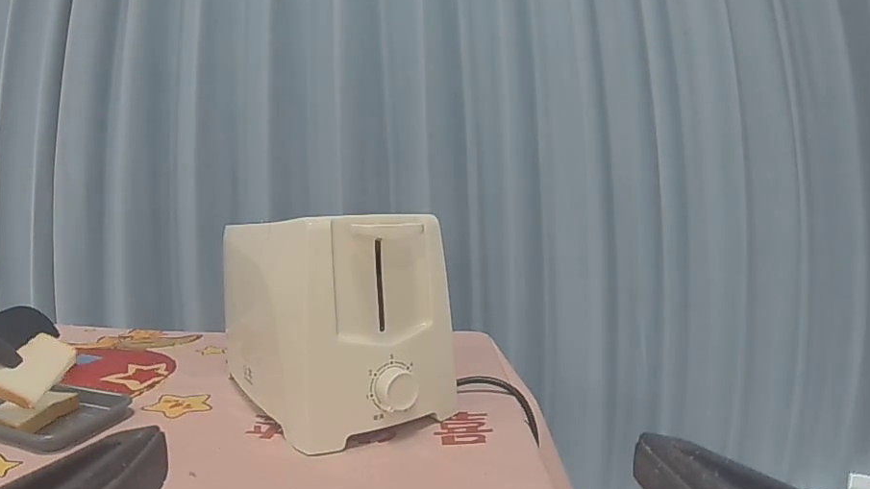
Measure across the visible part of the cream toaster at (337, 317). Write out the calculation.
Real span: about 15.4 cm
Edges: (330, 216), (347, 442)
Span in the image = sqrt((347 - 330)^2 + (442 - 216)^2) = 227 px
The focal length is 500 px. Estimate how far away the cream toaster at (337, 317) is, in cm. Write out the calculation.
Distance = focal length * real span / span in the image = 500 * 15.4 / 227 = 33.9 cm
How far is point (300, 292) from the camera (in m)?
0.327
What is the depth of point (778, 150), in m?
1.121
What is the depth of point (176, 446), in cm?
31.6
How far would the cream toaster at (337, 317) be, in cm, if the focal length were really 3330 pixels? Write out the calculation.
Distance = focal length * real span / span in the image = 3330 * 15.4 / 227 = 225.9 cm
